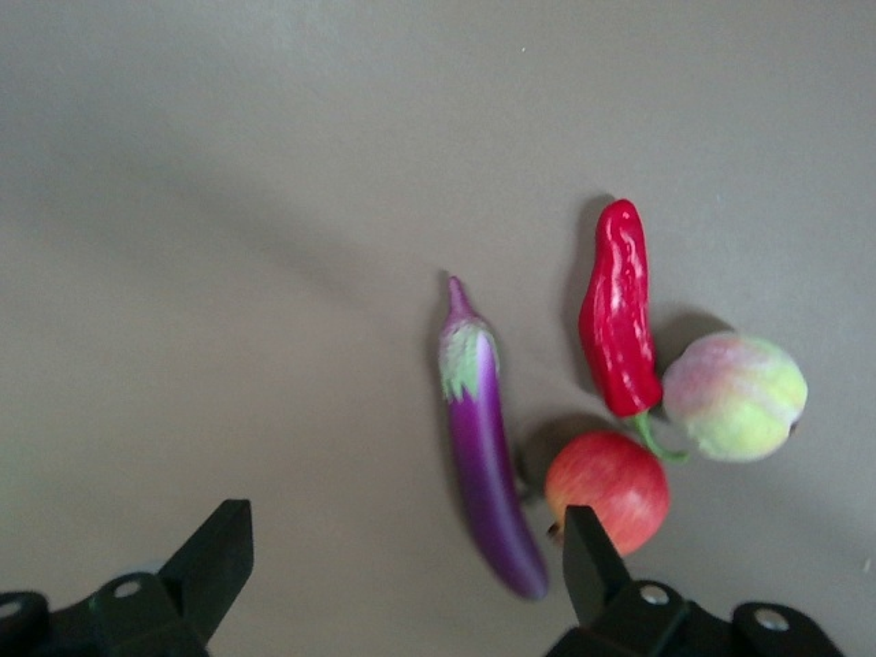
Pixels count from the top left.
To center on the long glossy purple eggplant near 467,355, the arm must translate right.
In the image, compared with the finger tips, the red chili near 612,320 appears higher.
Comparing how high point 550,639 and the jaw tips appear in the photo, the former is lower.
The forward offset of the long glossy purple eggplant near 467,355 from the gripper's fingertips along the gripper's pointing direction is 16.9cm.
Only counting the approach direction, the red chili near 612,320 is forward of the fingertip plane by 16.4cm.
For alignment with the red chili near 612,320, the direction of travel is right.
